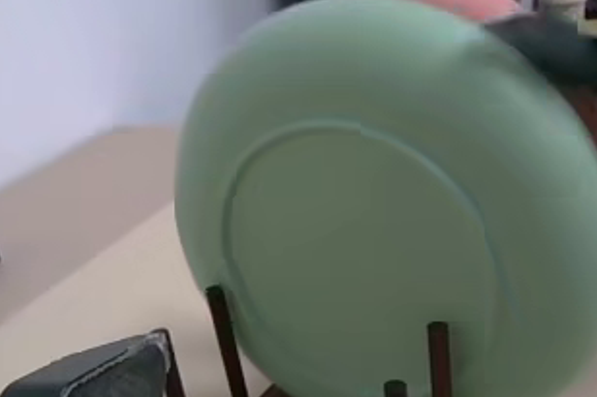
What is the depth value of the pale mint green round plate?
264 millimeters
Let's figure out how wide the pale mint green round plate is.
174 millimeters
